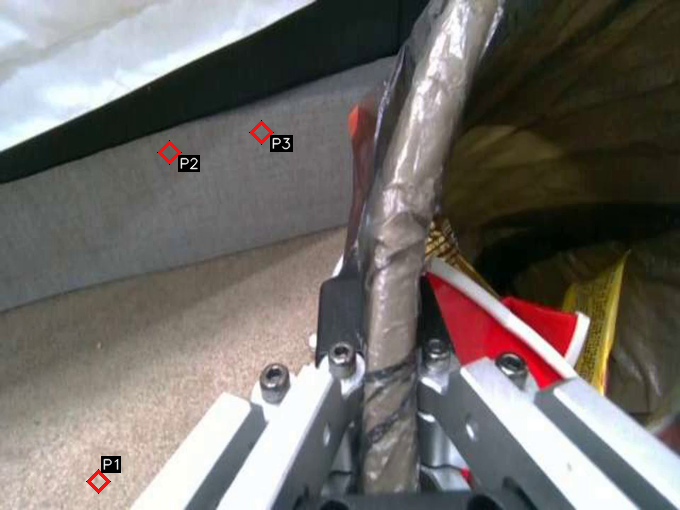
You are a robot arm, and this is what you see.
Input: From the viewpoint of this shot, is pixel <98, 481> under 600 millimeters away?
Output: yes
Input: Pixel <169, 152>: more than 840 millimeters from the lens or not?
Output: no
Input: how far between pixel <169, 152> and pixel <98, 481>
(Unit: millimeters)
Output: around 296 millimeters
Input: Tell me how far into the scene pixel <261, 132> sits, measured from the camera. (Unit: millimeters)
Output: around 449 millimeters
